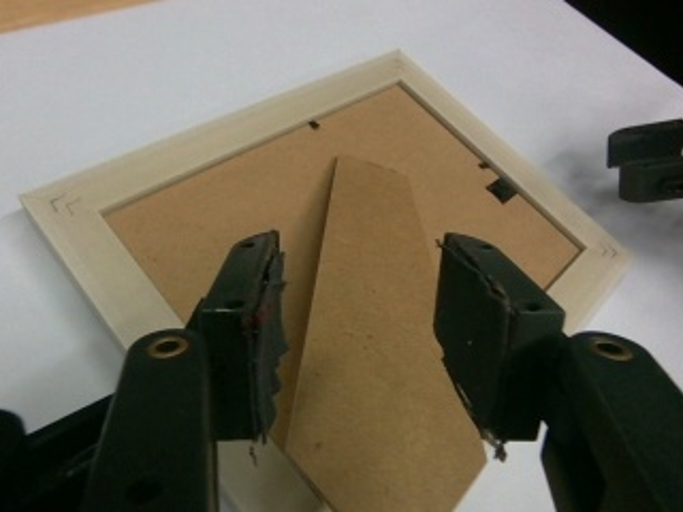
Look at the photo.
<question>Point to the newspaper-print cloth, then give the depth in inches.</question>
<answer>I don't see any newspaper-print cloth in this image.</answer>
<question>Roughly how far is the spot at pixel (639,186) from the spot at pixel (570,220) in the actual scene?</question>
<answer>1.6 inches.</answer>
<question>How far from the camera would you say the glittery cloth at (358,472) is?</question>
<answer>The camera can't see the glittery cloth from here.</answer>
